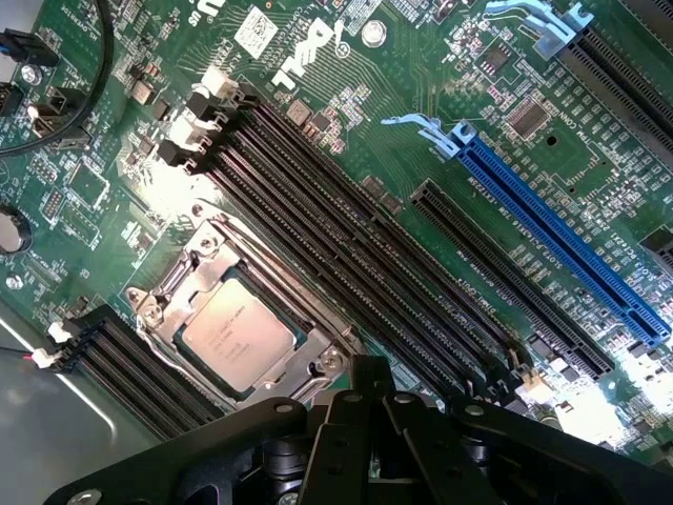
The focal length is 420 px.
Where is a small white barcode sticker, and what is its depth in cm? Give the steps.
Location: (255, 32)
Endpoints: (242, 24), (269, 42)
Span in pixels = √((269 - 242)² + (42 - 24)²) = 32 px
Physical span ≈ 1.2 cm
Distance = focal length × physical span / span in pixels = 420 × 1.2 / 32 = 15.8 cm
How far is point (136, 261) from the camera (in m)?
0.186
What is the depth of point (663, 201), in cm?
13.0
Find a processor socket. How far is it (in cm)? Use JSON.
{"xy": [247, 331], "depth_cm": 17.3}
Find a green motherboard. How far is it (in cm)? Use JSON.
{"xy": [358, 105], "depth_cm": 14.3}
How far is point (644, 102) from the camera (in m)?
0.116
